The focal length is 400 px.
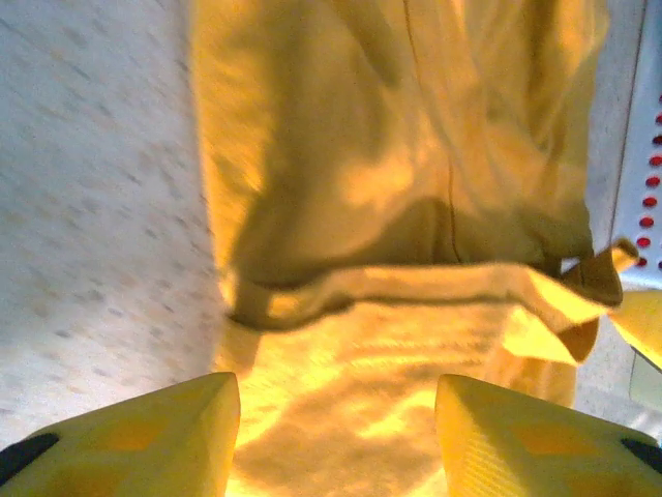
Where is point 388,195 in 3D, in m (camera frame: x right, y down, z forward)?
(0.020, -0.018, 0.137)

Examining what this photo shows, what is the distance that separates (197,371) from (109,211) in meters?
0.056

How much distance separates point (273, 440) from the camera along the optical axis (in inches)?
4.64

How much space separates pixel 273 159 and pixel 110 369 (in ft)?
0.249

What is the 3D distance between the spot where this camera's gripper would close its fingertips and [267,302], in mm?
34

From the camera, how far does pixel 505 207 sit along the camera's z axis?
0.195 metres

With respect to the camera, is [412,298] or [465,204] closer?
[412,298]

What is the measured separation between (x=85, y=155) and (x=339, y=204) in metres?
0.071

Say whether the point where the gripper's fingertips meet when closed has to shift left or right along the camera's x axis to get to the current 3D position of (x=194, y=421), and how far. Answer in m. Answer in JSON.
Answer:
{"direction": "left", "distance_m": 0.025}

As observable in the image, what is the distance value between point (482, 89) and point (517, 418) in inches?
5.76

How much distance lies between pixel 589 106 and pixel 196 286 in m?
0.220

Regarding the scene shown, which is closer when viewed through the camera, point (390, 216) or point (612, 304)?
point (390, 216)

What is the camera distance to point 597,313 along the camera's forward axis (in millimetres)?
184

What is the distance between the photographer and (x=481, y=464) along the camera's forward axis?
0.066 metres

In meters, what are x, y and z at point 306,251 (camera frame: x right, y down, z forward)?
(-0.007, 0.001, 0.124)

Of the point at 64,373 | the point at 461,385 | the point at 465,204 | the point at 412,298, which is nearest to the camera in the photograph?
the point at 461,385

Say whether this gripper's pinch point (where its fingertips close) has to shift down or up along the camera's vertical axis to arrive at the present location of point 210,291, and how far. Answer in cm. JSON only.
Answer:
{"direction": "up", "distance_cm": 2.1}

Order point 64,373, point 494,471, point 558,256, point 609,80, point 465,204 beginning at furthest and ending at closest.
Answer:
point 609,80 > point 558,256 > point 465,204 > point 64,373 > point 494,471

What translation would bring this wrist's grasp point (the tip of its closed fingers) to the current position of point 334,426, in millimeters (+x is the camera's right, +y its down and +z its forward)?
(0, 22, 35)

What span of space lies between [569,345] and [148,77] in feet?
0.672

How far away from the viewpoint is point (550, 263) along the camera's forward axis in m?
0.219

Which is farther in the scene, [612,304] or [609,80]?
[609,80]

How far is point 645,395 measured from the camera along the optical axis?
0.395 m

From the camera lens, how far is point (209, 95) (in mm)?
115

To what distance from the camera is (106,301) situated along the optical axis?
0.359ft

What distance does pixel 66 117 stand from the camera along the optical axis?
9.9 cm

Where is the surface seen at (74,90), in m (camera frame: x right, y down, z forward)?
(-0.064, -0.039, 0.099)
